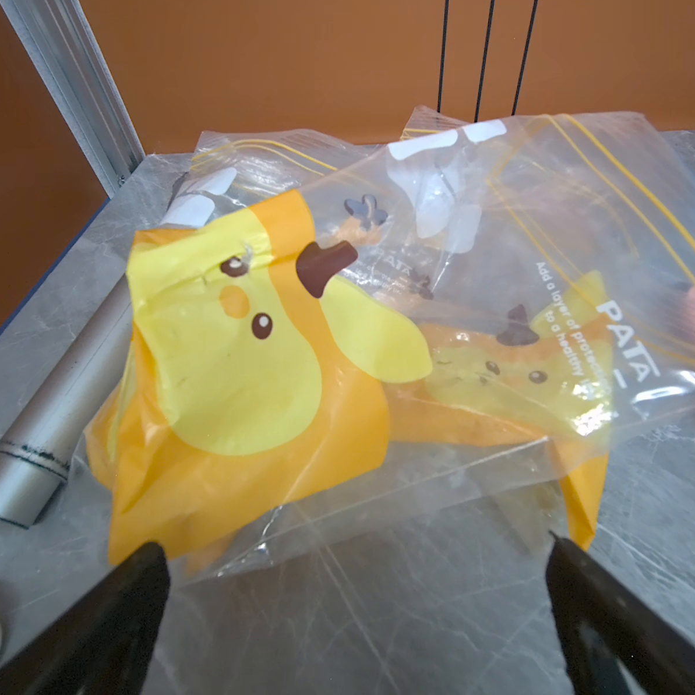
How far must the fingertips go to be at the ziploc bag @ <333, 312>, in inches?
I'd put it at 2.8 in.

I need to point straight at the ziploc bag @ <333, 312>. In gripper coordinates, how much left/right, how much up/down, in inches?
Aligning the claw with the ziploc bag @ <333, 312> in the gripper's frame takes 0.3 in to the left and 1.4 in up.

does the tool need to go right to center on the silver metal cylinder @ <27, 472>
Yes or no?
No

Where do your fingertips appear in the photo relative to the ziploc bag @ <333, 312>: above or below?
In the photo, the fingertips are below the ziploc bag @ <333, 312>.

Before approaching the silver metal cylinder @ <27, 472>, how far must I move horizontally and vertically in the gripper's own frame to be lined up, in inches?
It's 5.3 in to the left and 1.2 in down in the gripper's frame.

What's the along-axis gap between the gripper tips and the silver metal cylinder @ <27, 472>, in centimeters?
It's 5.8 cm.

